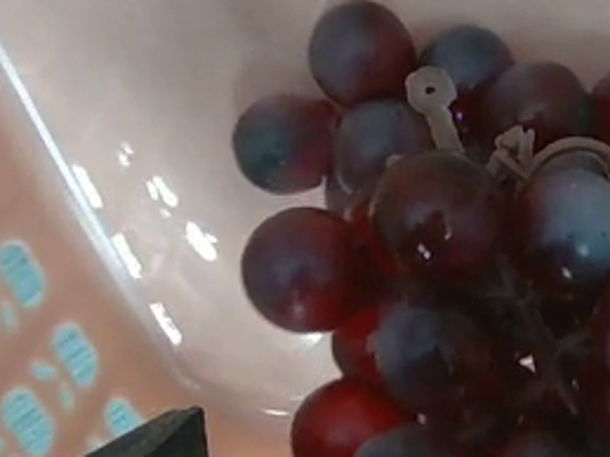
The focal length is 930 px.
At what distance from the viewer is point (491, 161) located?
0.523 feet

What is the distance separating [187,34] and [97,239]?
54 millimetres

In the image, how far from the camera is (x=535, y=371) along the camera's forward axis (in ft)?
0.467

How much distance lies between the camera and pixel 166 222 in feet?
0.722

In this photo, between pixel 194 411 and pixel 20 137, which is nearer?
pixel 194 411

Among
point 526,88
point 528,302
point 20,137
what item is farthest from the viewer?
point 20,137

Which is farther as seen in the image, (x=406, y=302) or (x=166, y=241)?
(x=166, y=241)

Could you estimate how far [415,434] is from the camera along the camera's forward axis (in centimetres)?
12.8

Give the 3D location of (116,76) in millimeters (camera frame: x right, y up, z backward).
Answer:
(-38, 31, -204)

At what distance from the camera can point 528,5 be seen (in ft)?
0.610

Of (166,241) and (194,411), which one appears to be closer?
(194,411)

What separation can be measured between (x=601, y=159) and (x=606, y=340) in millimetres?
33

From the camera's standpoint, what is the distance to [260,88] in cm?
20.1

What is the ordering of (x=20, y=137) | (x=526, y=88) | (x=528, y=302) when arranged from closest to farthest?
(x=528, y=302) → (x=526, y=88) → (x=20, y=137)

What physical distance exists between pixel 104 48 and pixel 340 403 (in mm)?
95

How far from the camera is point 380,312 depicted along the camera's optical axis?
14.7 centimetres

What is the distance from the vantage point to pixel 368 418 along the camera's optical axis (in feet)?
0.472

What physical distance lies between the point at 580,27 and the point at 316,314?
0.085 metres

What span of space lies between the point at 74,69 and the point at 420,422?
113mm

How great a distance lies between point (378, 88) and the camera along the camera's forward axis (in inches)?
7.05

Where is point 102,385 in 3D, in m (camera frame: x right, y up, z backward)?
(-0.045, -0.036, -0.218)

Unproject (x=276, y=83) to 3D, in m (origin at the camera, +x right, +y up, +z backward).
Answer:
(-0.005, 0.030, -0.200)

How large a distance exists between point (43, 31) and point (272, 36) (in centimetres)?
4.6
